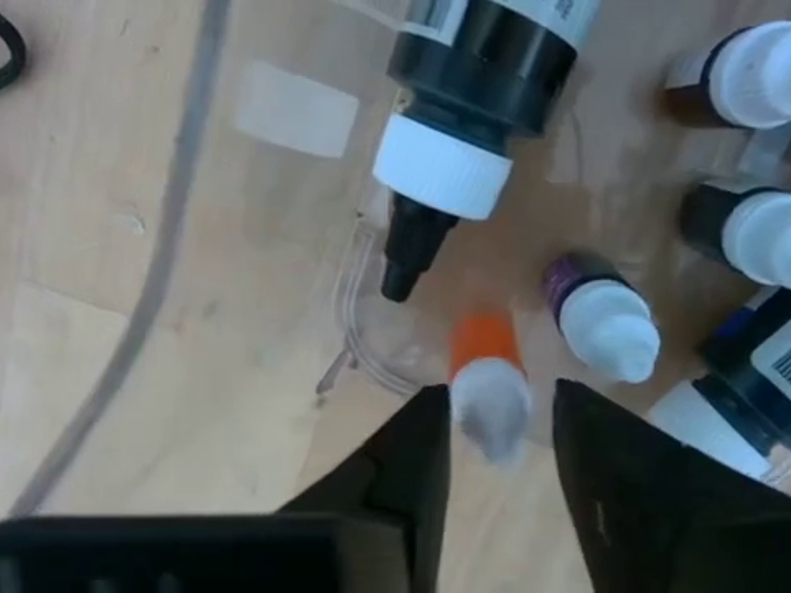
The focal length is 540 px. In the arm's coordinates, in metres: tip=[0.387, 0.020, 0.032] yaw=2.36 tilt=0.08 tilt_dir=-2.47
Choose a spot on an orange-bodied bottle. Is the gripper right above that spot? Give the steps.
Orange-bodied bottle: at (488, 378)
Spot straight below the gripper: (496, 394)
Error right in the image ≈ -0.001 m
Error up in the image ≈ 0.003 m
Image right, in the arm's axes = (cos(yaw), sin(yaw)) = (cos(2.36), sin(2.36)) = (-0.710, 0.704)
Image up, in the arm's axes = (-sin(yaw), cos(yaw)) = (-0.704, -0.710)
Move = error right × image right + error up × image up = -0.001 × (-0.710, 0.704) + 0.003 × (-0.704, -0.710) = (-0.001, -0.003) m
Target = tip + move = (0.387, 0.020) + (-0.001, -0.003) = (0.386, 0.017) m
Length of the move = √((-0.001)² + (-0.003)²) = 0.003 m
Lined up (within 0.02 m)? 0.003 < 0.02, so yes
